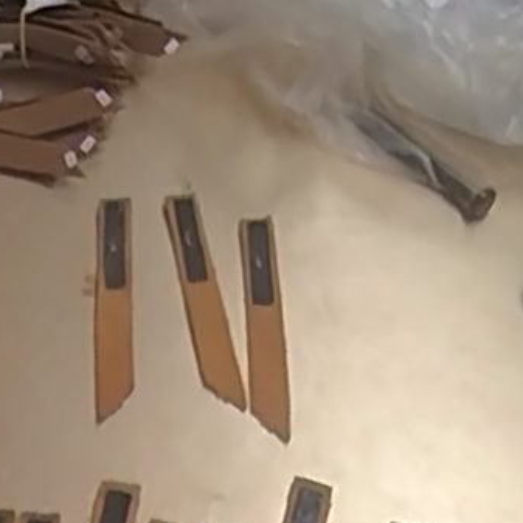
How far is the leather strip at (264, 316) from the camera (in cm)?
44.9
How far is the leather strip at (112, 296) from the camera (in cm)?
44.9
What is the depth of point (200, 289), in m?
0.45
